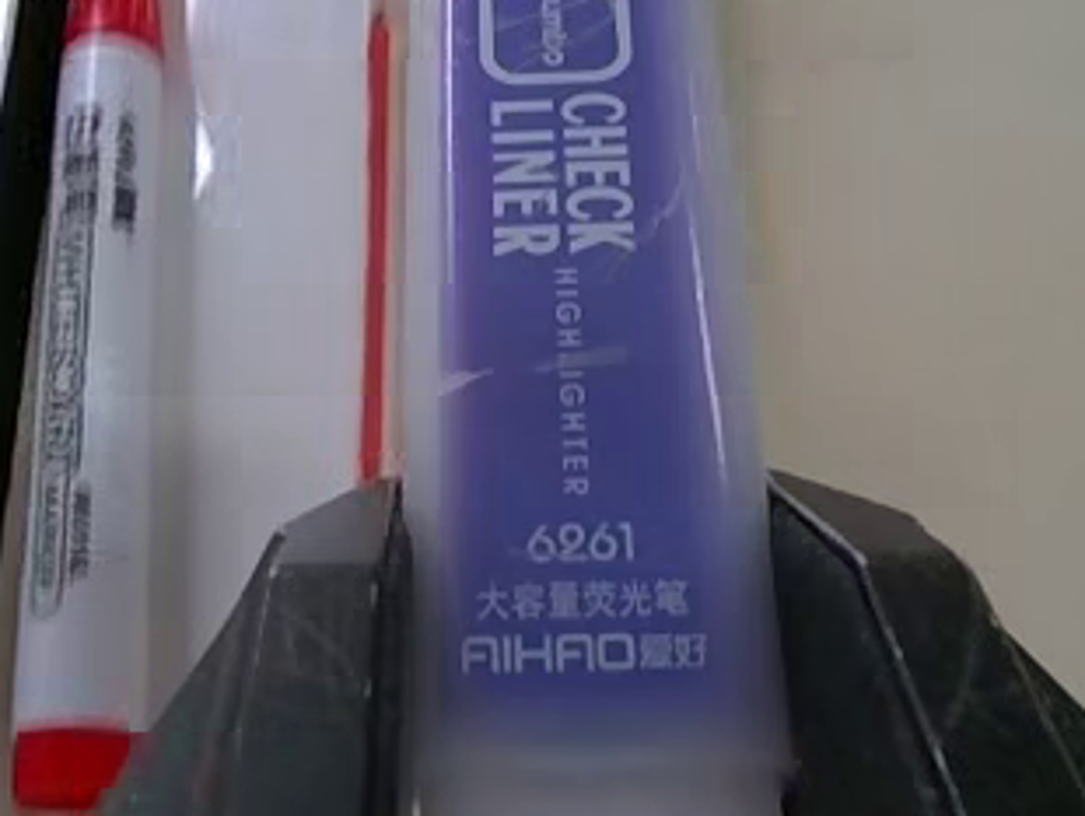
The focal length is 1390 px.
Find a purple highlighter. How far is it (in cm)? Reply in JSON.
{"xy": [572, 313], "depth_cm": 9.8}
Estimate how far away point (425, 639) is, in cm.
9.0
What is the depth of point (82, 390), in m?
0.163
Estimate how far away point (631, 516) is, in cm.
9.1
